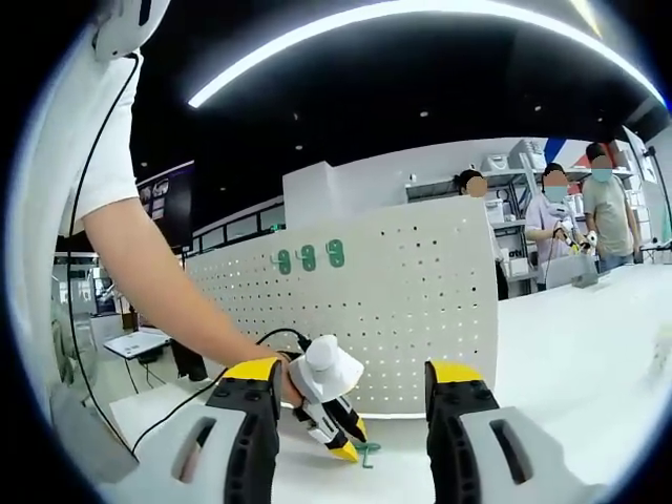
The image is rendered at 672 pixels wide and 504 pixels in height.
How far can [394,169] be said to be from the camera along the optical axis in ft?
9.19

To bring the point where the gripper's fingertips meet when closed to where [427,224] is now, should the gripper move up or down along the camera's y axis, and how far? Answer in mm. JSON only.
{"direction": "up", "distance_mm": 105}

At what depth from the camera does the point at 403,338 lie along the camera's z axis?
0.33 metres

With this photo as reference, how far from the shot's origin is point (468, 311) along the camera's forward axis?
295 mm

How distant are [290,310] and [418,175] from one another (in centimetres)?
277.8

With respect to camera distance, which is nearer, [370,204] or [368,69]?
[368,69]

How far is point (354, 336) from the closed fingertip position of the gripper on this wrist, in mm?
237

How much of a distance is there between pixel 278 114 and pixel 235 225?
2860mm

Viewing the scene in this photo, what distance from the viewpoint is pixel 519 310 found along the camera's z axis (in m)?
0.74

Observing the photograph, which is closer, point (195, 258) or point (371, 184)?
point (195, 258)

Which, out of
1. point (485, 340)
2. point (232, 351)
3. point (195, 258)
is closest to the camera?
point (232, 351)

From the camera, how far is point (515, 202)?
227.9 cm

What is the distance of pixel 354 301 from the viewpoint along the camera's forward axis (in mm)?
352

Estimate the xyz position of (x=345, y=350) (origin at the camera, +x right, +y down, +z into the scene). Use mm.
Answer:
(-4, 158, 357)

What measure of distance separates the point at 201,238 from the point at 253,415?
5908mm

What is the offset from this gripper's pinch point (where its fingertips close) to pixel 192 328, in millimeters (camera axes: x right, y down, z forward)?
(-171, 17, 52)

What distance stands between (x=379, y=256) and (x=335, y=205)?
2701 mm

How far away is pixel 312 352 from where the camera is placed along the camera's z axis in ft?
0.75

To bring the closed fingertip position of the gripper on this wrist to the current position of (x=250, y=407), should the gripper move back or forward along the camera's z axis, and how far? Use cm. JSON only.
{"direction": "back", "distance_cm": 6.4}

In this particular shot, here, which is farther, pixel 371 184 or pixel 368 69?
pixel 371 184

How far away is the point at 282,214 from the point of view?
3813 millimetres

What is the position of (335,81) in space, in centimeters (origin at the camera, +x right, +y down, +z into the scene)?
(-12.8, -176.9, 171.6)

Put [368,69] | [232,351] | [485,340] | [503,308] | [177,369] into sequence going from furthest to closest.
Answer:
[368,69] > [503,308] > [177,369] > [485,340] > [232,351]

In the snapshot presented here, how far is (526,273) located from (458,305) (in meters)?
2.22

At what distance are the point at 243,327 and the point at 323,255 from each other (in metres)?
0.26

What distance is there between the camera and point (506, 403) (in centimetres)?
25.8

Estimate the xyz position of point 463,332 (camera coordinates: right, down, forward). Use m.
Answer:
(0.178, 0.116, 0.297)
